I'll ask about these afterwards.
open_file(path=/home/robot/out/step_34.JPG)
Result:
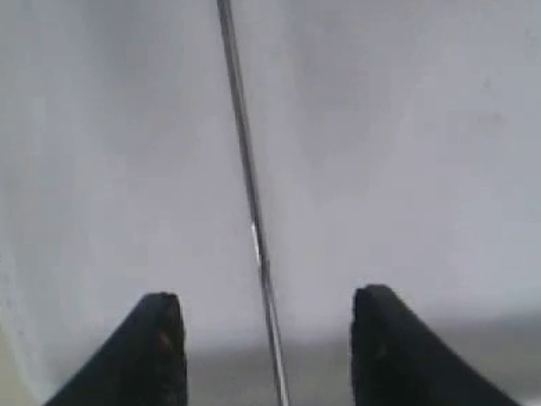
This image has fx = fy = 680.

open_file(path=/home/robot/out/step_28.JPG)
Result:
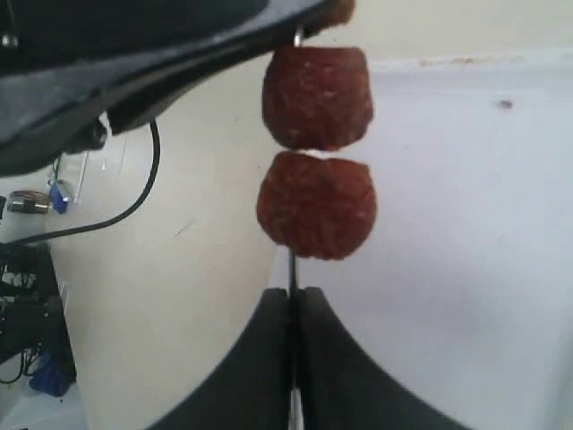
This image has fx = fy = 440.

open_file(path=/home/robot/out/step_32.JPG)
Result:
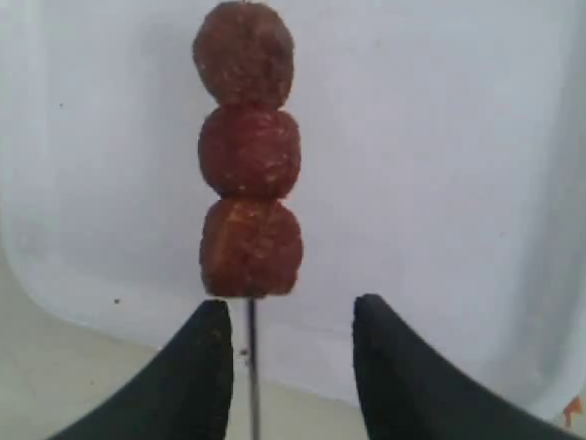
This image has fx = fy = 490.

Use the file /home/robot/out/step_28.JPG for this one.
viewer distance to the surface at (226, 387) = 73 millimeters.
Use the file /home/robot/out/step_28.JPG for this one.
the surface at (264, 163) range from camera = 343 millimeters.
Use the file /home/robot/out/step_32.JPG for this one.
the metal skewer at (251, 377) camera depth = 176 millimeters.
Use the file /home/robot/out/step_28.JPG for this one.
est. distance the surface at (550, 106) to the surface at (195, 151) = 361 millimeters.
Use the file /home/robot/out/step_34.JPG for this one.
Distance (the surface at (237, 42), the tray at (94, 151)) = 37 millimeters.
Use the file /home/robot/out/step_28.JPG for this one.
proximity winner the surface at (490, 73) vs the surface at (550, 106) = The surface at (550, 106).
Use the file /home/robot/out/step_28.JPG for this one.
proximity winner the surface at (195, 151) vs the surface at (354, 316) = The surface at (354, 316).
